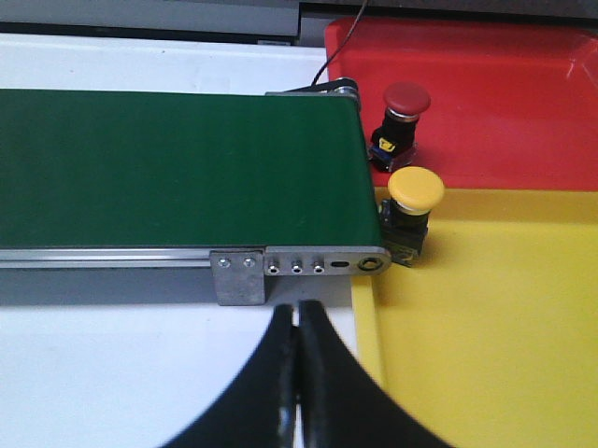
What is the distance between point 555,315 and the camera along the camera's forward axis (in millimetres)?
341

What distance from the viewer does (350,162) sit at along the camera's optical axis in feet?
1.09

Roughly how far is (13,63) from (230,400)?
0.55 meters

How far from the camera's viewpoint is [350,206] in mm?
308

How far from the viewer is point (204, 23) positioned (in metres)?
0.54

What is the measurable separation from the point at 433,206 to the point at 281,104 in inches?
5.75

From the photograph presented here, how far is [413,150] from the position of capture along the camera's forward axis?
413 mm

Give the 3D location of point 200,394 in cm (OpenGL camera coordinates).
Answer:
(-6.1, -11.6, -29.6)

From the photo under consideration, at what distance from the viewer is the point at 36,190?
0.30 m

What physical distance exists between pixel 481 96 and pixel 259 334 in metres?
0.36

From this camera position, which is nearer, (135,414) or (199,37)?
(135,414)

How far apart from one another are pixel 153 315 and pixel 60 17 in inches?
15.49

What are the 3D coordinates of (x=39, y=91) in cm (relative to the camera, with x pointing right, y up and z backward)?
(-19.9, 9.4, -36.0)

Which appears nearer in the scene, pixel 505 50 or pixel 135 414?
pixel 135 414

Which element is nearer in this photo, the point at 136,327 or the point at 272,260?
the point at 272,260

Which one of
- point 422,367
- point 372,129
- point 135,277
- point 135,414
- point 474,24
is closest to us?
point 135,414

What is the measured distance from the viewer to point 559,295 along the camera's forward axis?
1.154ft

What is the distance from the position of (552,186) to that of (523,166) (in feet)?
0.21

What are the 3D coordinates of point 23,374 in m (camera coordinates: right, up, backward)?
(-0.175, -0.104, -0.298)

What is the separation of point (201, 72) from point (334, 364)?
0.48 metres

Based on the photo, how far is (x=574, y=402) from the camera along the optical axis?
0.30 meters

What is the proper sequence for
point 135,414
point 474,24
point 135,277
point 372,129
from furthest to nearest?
point 474,24
point 372,129
point 135,277
point 135,414

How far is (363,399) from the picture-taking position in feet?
0.24
